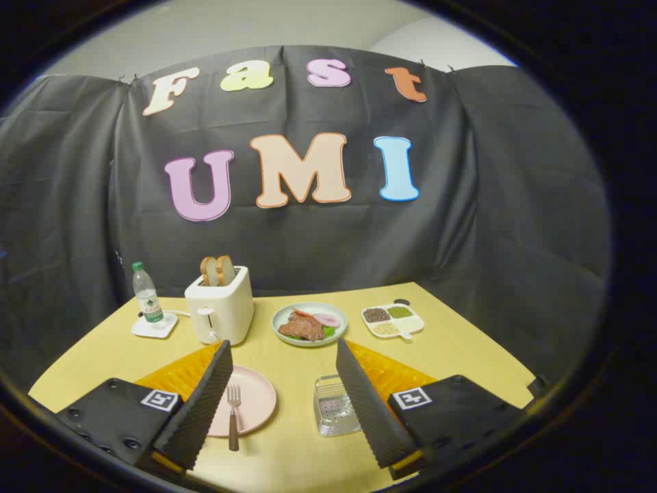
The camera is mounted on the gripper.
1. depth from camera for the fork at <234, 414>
~10.1 in
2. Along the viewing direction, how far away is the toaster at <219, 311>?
~17.3 in
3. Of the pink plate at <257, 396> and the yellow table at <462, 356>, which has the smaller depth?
the pink plate
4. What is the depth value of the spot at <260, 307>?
~27.5 in
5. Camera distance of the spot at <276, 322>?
~22.7 in
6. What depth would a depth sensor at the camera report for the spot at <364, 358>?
~4.6 in
